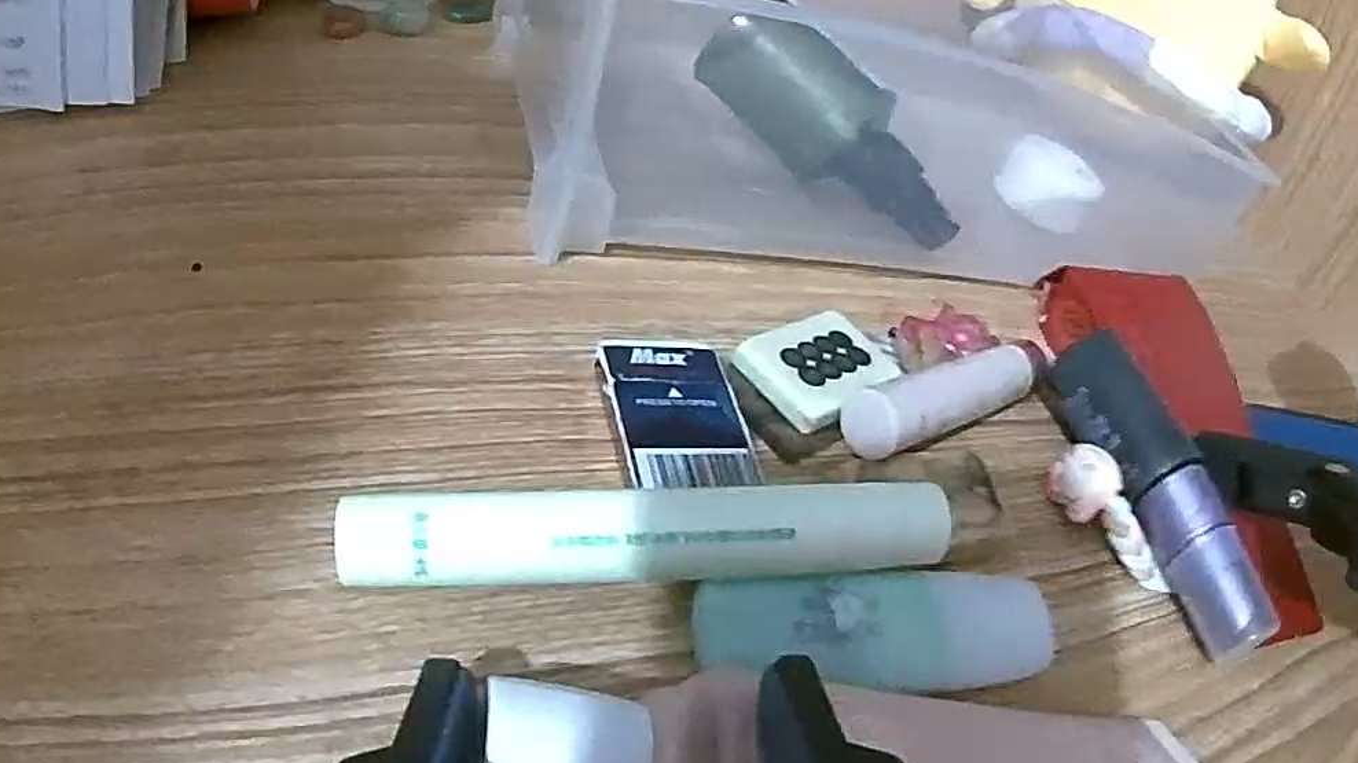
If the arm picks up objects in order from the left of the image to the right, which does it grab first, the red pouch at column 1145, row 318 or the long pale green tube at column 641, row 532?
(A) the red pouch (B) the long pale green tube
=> B
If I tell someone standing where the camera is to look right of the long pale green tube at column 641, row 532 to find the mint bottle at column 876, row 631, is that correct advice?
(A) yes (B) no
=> A
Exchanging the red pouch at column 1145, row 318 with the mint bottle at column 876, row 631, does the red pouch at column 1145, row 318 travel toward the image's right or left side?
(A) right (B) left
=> B
